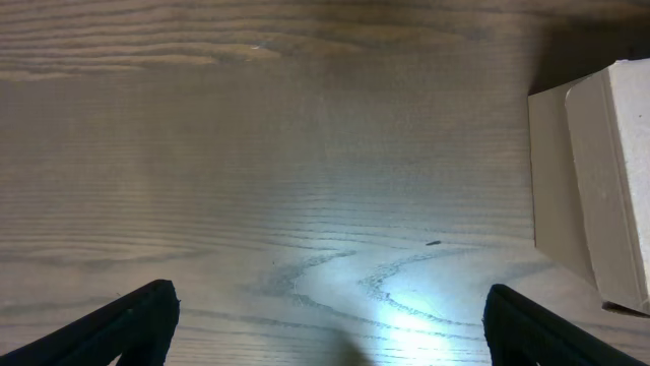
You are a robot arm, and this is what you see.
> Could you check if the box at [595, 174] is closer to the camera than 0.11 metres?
No
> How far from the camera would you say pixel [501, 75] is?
27.9 centimetres.
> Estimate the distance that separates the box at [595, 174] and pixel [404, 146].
13.9 centimetres
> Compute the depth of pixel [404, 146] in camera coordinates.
About 29.6 centimetres.
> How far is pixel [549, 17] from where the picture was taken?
Somewhere near 26.9 centimetres.
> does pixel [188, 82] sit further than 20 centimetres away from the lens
Yes
